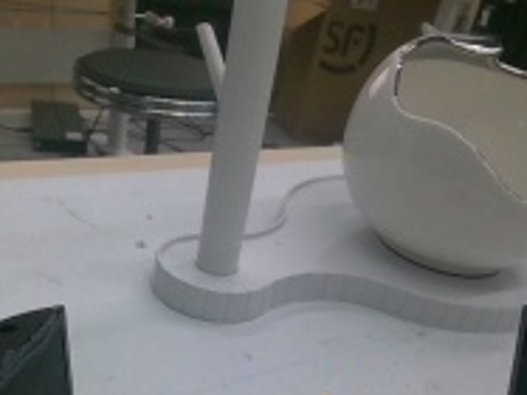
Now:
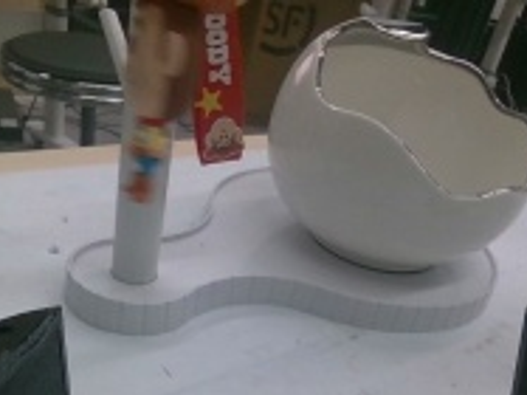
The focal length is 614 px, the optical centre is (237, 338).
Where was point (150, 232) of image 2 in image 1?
[235, 229]
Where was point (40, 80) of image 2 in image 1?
[110, 94]
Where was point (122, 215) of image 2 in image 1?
[209, 212]
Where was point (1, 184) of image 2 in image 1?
[91, 185]
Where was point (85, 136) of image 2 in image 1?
[149, 149]
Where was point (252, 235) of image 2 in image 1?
[324, 237]
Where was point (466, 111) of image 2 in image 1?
out of view
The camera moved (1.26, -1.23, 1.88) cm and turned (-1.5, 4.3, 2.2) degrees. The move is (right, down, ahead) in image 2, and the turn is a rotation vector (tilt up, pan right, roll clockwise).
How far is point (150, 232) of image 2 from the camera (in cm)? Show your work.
In image 1: (235, 229)
Lens distortion: small
Corrected for the turn = (235, 229) rotated by (1.5, -4.3, -2.2) degrees = (184, 213)
Disparity in x = 184 - 150 = 34 px
Pixels from centre = 184 - 237 = -53 px
Depth = (focal length × move right - pixels from centre × move ahead) / disparity = (614 × 1.26 - (-53) × 1.88) / 34 = (773.64 - (-99.64)) / 34 = 873.28 / 34 = 25.7 cm
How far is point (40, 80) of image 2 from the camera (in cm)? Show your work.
In image 1: (110, 94)
Lens distortion: small
Corrected for the turn = (110, 94) rotated by (1.5, -4.3, -2.2) degrees = (49, 76)
Disparity in x = 49 - 40 = 9 px, too small to triangulate
Depth ≈ 99.7 cm
